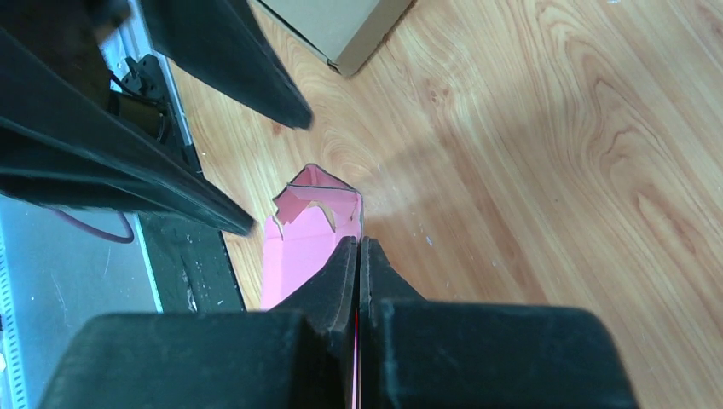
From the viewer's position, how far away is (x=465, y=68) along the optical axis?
30.1cm

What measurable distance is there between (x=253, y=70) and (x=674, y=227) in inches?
10.72

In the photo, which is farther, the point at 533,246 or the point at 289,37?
the point at 289,37

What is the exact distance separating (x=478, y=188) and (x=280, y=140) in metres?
0.206

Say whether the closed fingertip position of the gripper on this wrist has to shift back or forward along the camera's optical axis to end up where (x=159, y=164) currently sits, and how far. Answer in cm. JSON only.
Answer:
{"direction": "back", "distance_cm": 4.3}

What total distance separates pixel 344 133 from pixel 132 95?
313 millimetres

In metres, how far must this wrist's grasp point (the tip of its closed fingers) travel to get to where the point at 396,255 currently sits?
0.175

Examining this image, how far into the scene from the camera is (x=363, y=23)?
31.1 centimetres

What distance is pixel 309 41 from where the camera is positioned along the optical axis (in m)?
0.335

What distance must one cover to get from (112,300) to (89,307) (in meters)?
0.053

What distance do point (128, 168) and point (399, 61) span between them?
0.275 metres

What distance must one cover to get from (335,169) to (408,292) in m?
0.268

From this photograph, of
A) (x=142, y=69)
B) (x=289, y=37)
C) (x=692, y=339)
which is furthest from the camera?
(x=142, y=69)

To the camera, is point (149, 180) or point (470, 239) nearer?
point (149, 180)

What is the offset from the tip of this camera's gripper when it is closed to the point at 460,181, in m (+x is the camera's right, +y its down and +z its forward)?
(0.090, -0.035, 0.148)

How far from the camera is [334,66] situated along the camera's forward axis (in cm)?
33.1

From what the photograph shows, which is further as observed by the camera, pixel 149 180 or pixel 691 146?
pixel 691 146

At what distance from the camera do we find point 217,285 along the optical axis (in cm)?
40.5

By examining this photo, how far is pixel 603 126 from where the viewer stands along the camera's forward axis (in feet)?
0.839

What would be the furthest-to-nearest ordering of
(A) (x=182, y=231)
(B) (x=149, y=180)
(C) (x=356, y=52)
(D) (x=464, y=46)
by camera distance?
(A) (x=182, y=231), (C) (x=356, y=52), (D) (x=464, y=46), (B) (x=149, y=180)

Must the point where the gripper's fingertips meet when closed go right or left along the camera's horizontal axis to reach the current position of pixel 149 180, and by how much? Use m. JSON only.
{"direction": "left", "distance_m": 0.059}

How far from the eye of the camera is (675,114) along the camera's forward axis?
0.238m

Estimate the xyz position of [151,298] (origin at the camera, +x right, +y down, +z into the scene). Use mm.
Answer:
(-255, 119, 449)

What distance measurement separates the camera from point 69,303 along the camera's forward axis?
53.0 cm

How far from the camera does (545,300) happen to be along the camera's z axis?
0.265 meters

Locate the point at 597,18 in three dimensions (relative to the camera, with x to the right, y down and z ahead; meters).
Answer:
(0.173, -0.133, 0.261)

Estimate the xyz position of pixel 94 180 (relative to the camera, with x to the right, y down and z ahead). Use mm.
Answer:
(-83, -7, 115)
